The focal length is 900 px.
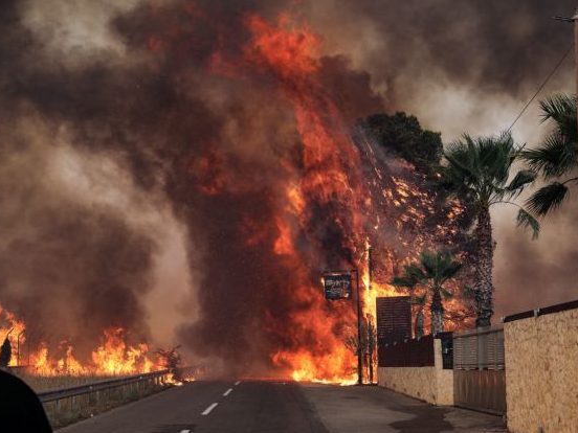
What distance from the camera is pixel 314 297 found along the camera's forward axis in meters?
78.4

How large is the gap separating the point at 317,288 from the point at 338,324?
4678mm

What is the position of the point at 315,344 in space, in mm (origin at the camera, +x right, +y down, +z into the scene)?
(2227, 10694, 74935)

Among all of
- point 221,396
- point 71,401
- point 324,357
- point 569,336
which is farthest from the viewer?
point 324,357

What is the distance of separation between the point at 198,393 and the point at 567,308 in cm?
2381

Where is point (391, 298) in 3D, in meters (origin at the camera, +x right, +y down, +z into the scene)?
(6.55, 5.27, 57.65)

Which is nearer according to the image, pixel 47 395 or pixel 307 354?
pixel 47 395

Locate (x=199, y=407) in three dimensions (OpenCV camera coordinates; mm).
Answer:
(-2807, 5992, 28191)

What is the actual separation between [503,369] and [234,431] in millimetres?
7270

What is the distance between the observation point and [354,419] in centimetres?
2400

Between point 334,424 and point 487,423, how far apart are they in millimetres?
3890

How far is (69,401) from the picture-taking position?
26.2 metres

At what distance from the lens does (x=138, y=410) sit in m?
27.7

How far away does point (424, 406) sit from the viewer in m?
30.5

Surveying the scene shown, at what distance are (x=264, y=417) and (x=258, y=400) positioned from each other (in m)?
8.10

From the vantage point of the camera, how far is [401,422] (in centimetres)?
2348

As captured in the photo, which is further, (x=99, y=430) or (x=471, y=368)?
(x=471, y=368)

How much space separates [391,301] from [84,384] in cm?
3387

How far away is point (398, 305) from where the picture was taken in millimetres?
57335

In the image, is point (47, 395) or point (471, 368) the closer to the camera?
point (47, 395)

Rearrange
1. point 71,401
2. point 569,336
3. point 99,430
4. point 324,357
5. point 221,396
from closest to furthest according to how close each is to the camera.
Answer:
point 569,336
point 99,430
point 71,401
point 221,396
point 324,357

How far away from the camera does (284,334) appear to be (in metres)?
79.1

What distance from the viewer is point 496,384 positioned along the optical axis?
2373 cm
